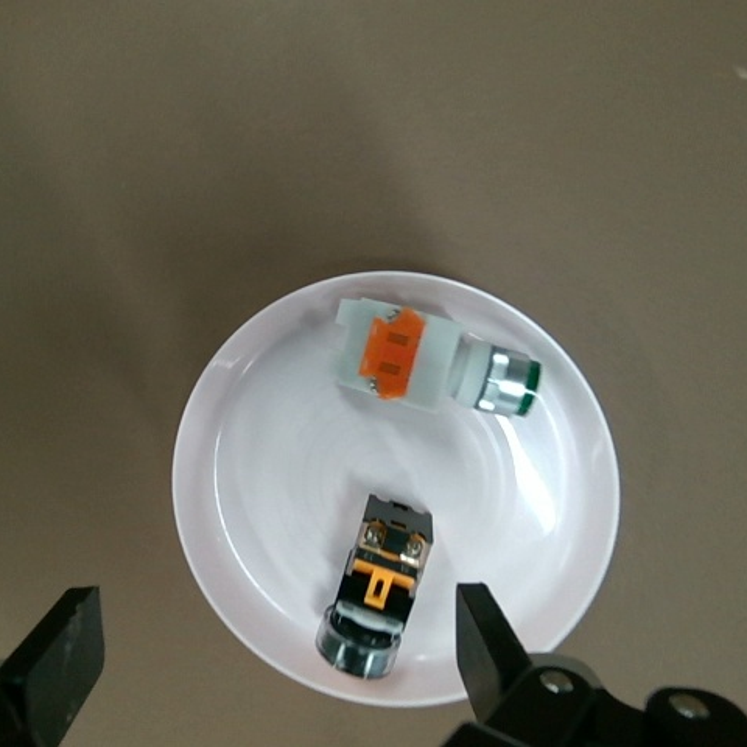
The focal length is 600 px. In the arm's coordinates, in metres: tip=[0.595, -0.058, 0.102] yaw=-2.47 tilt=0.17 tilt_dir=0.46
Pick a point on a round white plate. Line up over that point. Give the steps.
Round white plate: pixel (280, 458)
Spot straight below the gripper: (331, 489)
Offset right in the image ≈ -0.024 m
Offset up in the image ≈ 0.014 m
Image right, in the arm's axes = (cos(yaw), sin(yaw)) = (cos(-2.47), sin(-2.47)) = (-0.783, -0.622)
Image up, in the arm's axes = (-sin(yaw), cos(yaw)) = (0.622, -0.783)
Move = offset right × image right + offset up × image up = -0.024 × (-0.783, -0.622) + 0.014 × (0.622, -0.783) = (0.028, 0.004) m
Goal = tip + move = (0.595, -0.058) + (0.028, 0.004) = (0.623, -0.054) m
Distance to move = √(0.028² + 0.004²) = 0.028 m
Lined up to begin with (within 0.02 m)? 0.028 ≥ 0.02, so no
